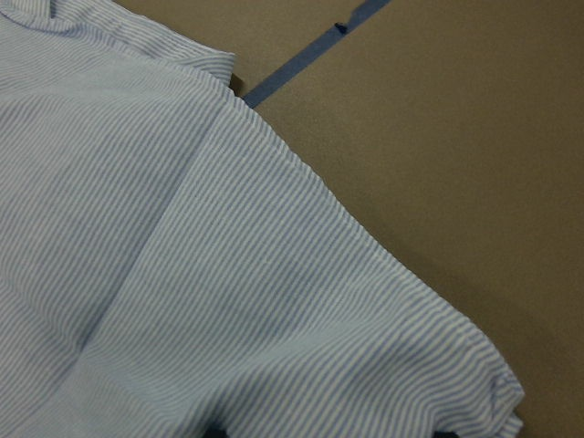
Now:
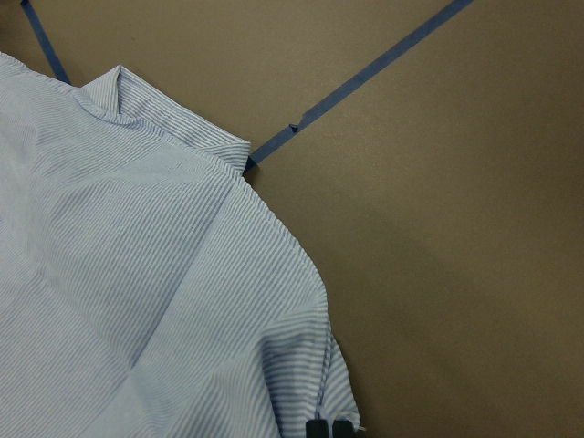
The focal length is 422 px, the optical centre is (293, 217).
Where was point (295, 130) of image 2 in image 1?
[343, 30]
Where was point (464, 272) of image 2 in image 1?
out of view
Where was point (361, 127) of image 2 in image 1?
[436, 21]
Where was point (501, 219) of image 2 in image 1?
out of view
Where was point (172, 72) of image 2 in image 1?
out of view
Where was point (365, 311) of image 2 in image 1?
[481, 249]
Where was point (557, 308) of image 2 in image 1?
out of view
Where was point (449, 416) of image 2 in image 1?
out of view
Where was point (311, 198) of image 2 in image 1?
[380, 111]
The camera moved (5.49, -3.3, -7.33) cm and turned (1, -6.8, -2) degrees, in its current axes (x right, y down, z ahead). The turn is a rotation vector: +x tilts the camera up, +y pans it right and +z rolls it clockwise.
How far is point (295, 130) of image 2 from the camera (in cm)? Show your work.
Match in image 1: (343, 30)
Lens distortion: small
Corrected for the turn = (343, 30) rotated by (-1, 6.8, 2) degrees = (401, 37)
Shift in x = 401 − 295 = 106 px
Pixels from centre = 401 − 293 = 108 px
Depth = (focal length × move right − pixels from centre × move ahead) ÷ shift = (422 × 5.49 − 108 × (-7.33)) ÷ 106 = (2316.78 − (-791.64)) ÷ 106 = 3108.42 ÷ 106 = 29.3 cm
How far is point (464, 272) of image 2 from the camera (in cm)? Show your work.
Match in image 1: out of view, so can't triangulate
Estimated depth ≈ 22.4 cm
